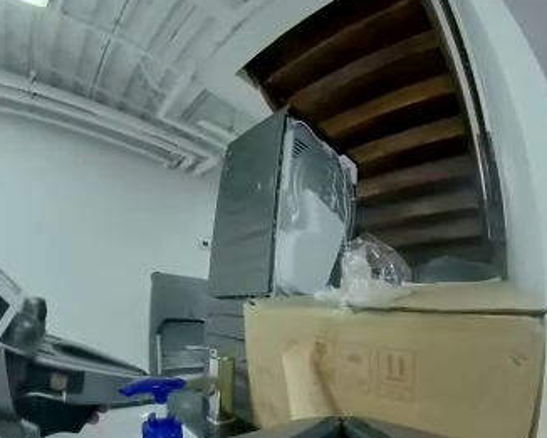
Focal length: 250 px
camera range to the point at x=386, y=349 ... 0.26m.
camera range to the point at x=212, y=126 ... 2.47m.
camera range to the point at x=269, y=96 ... 2.03m.
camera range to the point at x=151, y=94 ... 2.43m.
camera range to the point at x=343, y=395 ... 0.29m.
